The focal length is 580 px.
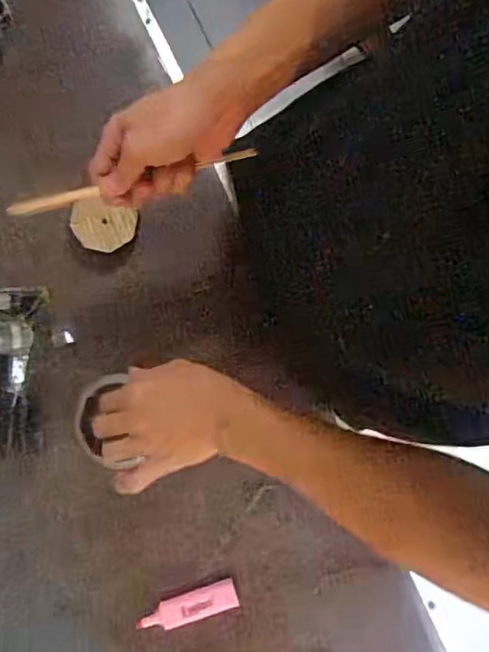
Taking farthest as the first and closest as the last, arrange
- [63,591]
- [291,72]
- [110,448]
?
[63,591] → [110,448] → [291,72]

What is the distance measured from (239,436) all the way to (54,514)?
0.247 metres

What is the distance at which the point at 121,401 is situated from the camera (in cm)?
54.7

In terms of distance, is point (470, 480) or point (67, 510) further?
point (67, 510)

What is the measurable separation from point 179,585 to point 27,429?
0.216 m

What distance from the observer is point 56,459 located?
609 mm

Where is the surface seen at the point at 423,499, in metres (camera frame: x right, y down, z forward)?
(0.114, 0.109, 0.417)

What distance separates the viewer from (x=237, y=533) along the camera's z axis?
0.633m

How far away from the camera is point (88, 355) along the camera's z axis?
60.9cm

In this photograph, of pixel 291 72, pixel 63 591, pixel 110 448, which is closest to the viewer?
pixel 291 72

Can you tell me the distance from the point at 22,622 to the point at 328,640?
304 millimetres

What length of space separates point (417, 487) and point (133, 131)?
32.2 centimetres

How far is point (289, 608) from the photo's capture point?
0.641 m

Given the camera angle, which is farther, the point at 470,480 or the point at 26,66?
the point at 26,66

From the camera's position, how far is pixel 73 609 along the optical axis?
1.993 feet

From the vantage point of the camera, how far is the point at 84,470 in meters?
0.615

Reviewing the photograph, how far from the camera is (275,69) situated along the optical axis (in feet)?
1.338

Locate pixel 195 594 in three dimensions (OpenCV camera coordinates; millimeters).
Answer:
(-53, 258, 620)

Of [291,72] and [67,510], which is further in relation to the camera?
[67,510]

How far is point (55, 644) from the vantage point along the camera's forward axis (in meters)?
0.604

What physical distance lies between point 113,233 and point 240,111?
0.772 feet

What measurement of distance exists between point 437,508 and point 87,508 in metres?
0.357

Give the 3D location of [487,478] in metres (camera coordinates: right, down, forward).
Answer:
(0.157, 0.095, 0.421)
